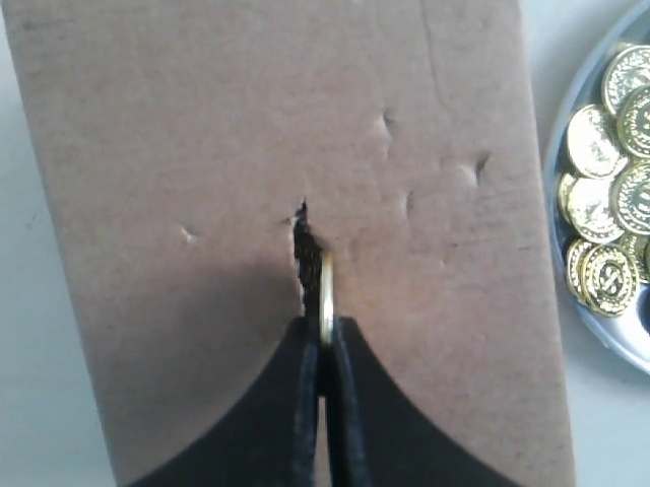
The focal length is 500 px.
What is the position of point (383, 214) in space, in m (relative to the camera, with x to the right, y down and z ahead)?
(0.017, -0.002, 0.136)

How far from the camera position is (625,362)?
0.252 meters

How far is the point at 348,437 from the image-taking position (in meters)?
0.070

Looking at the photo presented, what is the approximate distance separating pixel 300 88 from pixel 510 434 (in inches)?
4.46

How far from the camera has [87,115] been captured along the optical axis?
0.134 meters

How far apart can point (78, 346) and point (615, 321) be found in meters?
0.263

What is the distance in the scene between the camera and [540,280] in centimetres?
13.8

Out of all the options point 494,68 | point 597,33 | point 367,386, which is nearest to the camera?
point 367,386

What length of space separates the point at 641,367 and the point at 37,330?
0.295 m

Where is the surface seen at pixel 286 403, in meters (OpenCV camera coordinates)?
(-0.006, 0.029, 0.079)

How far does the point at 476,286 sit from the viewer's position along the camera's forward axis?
13.8cm

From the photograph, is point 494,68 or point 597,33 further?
point 597,33

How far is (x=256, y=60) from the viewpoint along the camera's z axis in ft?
0.431

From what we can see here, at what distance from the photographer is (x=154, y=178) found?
5.34 inches

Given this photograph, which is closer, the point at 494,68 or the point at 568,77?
the point at 494,68

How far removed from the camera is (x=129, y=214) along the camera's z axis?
0.450 ft

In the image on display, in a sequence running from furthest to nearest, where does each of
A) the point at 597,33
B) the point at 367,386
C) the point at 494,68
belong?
the point at 597,33 → the point at 494,68 → the point at 367,386

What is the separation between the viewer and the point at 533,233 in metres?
0.136

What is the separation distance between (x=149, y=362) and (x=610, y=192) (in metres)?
0.210

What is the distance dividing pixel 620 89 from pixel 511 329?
14.8 centimetres

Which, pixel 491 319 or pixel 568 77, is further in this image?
pixel 568 77

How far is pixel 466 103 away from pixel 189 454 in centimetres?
10.6

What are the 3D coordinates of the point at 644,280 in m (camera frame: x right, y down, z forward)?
(0.155, 0.029, 0.243)
